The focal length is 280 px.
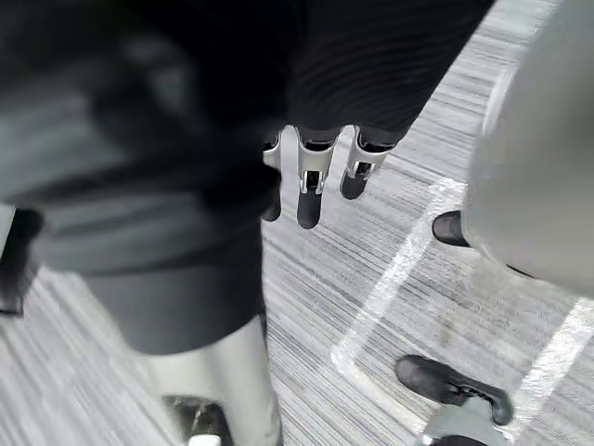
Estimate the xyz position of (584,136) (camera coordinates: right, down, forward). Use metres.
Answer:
(0.142, -0.047, 0.132)

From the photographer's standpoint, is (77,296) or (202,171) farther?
(77,296)

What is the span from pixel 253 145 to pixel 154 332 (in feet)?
0.19

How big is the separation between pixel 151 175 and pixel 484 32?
2.419 ft

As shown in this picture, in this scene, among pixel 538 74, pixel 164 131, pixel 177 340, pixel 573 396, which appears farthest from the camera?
pixel 573 396

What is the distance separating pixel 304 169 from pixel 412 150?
0.51 metres

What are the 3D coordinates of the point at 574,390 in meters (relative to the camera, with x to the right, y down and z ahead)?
(0.451, 0.248, 0.432)

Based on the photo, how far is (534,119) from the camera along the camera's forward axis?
0.15 meters

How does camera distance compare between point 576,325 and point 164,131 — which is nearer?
point 164,131

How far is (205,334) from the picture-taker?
79mm

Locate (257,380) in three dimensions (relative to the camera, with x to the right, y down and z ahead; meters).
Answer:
(-0.010, 0.046, 0.087)

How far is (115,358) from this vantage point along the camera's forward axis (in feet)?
2.81

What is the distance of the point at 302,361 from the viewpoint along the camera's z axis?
2.013 ft

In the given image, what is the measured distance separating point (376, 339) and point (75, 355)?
39.28 inches

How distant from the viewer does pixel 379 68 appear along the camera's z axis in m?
0.06

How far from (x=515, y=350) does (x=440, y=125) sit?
1.400ft

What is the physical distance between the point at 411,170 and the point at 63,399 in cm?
128.9

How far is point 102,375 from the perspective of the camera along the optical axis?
0.87 metres

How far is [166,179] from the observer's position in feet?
0.21

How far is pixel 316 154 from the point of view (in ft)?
0.41

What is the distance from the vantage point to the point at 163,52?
52 mm

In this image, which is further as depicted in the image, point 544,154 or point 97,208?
point 544,154

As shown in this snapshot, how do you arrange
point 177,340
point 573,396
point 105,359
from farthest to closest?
point 105,359, point 573,396, point 177,340
